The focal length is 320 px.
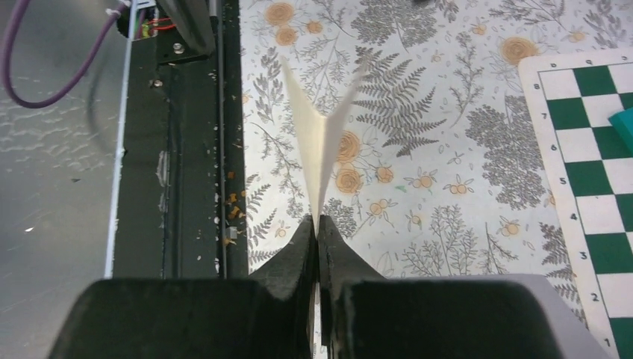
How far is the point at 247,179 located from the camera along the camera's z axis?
366mm

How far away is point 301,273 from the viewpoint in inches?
3.28

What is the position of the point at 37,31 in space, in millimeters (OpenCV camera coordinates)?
(-421, -227, 477)

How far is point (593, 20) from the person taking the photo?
378 millimetres

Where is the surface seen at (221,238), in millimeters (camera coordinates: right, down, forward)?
(-108, 61, 353)

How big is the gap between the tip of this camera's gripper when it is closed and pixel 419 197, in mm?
216

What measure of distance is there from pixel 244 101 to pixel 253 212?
0.466ft

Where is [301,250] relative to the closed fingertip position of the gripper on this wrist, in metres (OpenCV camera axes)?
(-0.005, 0.003, -0.050)

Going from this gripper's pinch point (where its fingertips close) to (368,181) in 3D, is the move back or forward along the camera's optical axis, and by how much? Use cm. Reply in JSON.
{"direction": "forward", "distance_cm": 20.0}

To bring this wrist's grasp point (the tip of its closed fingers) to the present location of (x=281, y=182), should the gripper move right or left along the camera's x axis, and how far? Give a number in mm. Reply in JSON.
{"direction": "left", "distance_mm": 41}

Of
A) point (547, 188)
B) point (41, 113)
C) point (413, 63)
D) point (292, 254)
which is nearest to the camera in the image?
point (292, 254)

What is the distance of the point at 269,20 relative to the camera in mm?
433

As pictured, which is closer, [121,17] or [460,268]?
[460,268]

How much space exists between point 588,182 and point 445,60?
0.654 feet

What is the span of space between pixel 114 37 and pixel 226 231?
33.5cm

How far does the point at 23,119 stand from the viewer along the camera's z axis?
0.426 m

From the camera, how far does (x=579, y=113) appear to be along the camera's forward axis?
34.5 cm

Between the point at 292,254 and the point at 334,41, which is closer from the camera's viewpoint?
the point at 292,254

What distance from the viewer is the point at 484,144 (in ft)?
1.139

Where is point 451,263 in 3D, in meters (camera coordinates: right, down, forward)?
(0.130, 0.079, 0.315)

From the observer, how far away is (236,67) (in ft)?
1.369

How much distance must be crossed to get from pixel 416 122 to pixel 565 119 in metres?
0.157

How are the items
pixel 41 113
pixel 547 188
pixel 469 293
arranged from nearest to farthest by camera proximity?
pixel 469 293, pixel 547 188, pixel 41 113

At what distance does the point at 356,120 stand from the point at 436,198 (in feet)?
0.407

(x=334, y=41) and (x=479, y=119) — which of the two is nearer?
(x=479, y=119)

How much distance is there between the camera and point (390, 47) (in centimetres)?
39.8

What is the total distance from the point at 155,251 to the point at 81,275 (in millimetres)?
88
